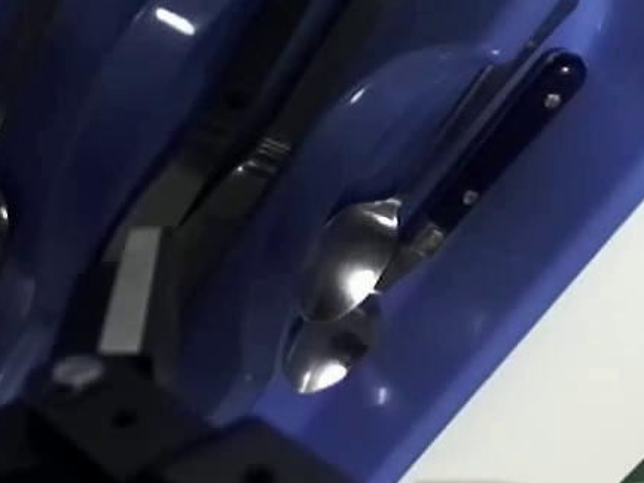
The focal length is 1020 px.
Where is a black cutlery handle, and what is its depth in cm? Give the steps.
Pixel: (555, 80)
Opposite edges: (426, 223), (577, 58)
Size in the image = √((577 - 426)² + (223 - 58)²) = 224 px
True size ≈ 7.1 cm
Depth = focal length · true size / size in the image = 1020 · 7.1 / 224 = 32.3 cm
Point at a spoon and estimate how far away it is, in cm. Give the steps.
Pixel: (330, 345)
Opposite edges: (290, 382), (583, 70)
Size in the image = √((583 - 290)² + (382 - 70)²) = 428 px
True size ≈ 13.9 cm
Depth = focal length · true size / size in the image = 1020 · 13.9 / 428 = 33.1 cm
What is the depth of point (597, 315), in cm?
37.3
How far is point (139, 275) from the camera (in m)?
0.138
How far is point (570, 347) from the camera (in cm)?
37.9
